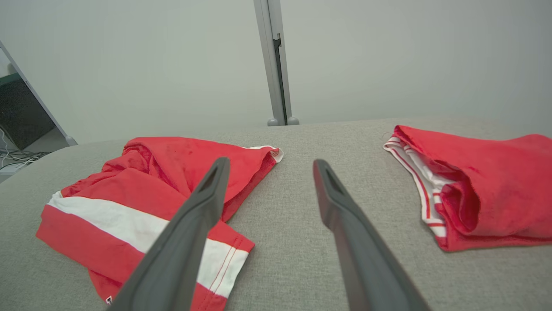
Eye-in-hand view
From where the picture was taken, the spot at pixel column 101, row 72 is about 734 mm away.
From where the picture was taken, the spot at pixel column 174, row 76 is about 706 mm away.
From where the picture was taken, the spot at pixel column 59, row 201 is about 257 mm away.
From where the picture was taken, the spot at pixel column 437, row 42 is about 551 mm away.
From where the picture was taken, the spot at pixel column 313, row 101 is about 699 mm away.
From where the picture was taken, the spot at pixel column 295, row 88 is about 682 mm away.
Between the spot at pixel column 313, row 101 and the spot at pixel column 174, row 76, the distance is 474 mm.
